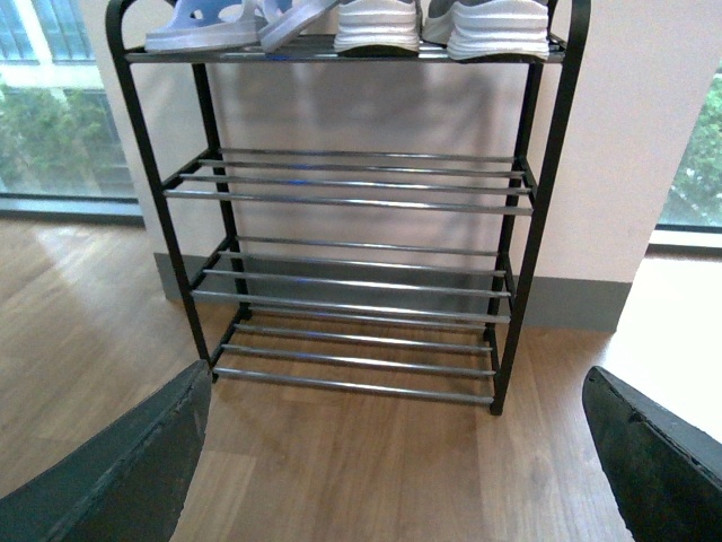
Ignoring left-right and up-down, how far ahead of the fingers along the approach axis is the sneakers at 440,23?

43.5 cm

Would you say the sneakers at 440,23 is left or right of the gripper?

Right

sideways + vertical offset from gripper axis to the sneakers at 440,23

Right by 6.9 cm; up by 6.5 cm

